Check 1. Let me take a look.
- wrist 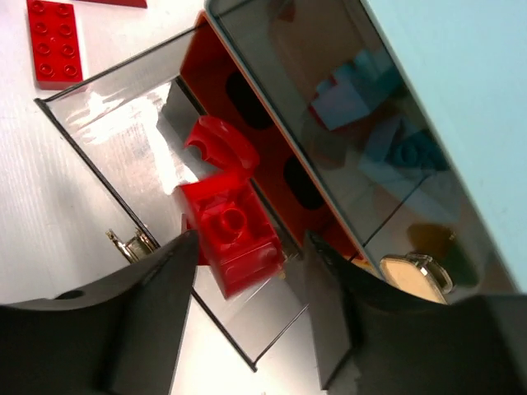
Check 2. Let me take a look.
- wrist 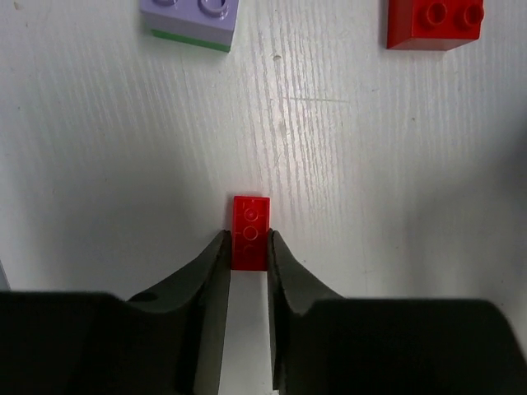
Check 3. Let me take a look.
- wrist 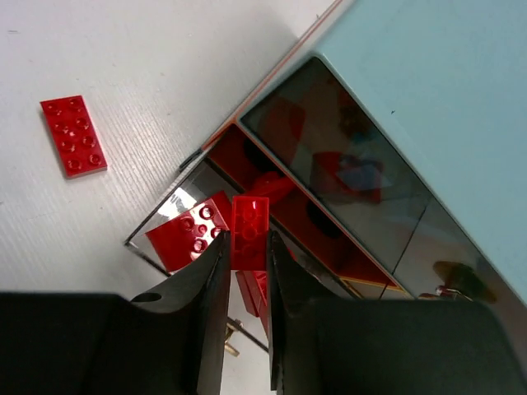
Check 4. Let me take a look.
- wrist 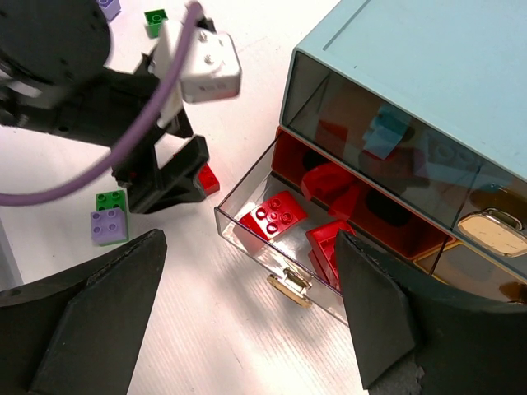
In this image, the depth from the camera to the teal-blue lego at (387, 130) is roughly 20.2 cm.
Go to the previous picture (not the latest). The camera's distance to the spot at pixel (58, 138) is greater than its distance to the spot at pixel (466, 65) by 11.0 cm.
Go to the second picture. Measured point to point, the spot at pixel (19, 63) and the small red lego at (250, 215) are 11.0 cm apart.
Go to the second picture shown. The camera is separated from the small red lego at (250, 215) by 14.5 cm.
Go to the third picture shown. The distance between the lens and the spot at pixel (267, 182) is 23.1 cm.
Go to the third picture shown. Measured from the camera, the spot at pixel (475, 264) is 15.5 cm away.
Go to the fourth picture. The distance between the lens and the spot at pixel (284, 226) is 28.3 cm.
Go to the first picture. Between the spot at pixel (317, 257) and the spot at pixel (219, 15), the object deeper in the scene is the spot at pixel (219, 15).
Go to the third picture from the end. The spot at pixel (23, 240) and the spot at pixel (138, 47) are 9.6 cm apart.
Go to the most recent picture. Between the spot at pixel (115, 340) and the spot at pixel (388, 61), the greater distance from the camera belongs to the spot at pixel (388, 61).
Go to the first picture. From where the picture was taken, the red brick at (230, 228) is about 15.6 cm away.
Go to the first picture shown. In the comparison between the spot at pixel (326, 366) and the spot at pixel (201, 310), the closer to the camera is the spot at pixel (326, 366).
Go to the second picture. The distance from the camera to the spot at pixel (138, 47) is 13.1 cm.
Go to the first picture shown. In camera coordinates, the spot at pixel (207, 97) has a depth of 22.6 cm.
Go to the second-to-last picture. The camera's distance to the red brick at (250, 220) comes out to 14.3 cm.
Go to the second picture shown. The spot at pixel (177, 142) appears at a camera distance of 14.0 cm.
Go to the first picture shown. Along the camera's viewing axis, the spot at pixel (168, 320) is 10.5 cm out.
